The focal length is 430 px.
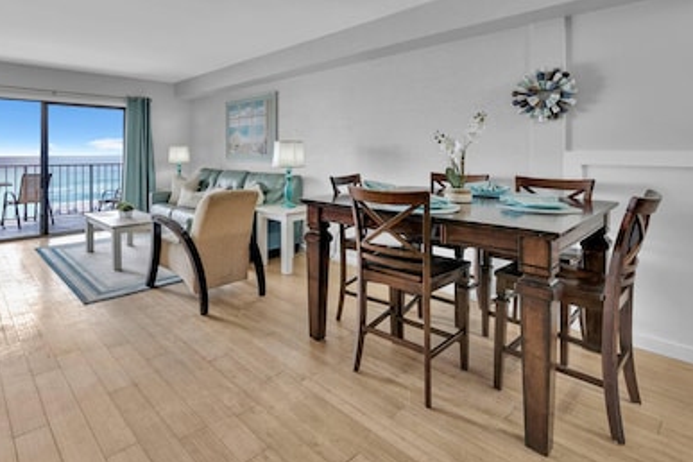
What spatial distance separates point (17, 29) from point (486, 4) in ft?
12.7

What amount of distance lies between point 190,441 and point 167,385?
439 millimetres

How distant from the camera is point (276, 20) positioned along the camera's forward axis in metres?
3.45

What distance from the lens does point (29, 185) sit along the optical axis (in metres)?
5.39

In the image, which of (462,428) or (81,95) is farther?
(81,95)

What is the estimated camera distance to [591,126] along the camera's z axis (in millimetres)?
3001

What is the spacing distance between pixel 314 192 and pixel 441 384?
284cm

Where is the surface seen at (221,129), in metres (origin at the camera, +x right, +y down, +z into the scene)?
(-1.87, -1.48, 5.86)

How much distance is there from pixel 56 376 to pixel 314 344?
4.62 feet

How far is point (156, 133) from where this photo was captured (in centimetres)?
601

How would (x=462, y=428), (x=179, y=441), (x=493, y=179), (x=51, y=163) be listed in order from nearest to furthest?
(x=179, y=441)
(x=462, y=428)
(x=493, y=179)
(x=51, y=163)

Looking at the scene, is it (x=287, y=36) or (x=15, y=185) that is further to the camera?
(x=15, y=185)

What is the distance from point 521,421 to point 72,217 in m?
7.07

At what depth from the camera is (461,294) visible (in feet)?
8.34

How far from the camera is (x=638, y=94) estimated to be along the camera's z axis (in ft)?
9.24

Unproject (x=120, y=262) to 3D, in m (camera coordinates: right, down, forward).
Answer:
(-2.13, 0.29, 3.68)

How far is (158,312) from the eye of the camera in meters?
2.88

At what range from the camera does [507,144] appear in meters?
3.42

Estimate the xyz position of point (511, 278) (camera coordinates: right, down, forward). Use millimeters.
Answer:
(719, 204, 2203)

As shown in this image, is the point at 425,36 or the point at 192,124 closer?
the point at 425,36

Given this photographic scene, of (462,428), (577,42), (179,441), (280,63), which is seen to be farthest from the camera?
(280,63)

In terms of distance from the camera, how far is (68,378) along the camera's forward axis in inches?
78.9

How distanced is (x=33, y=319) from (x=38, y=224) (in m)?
4.37
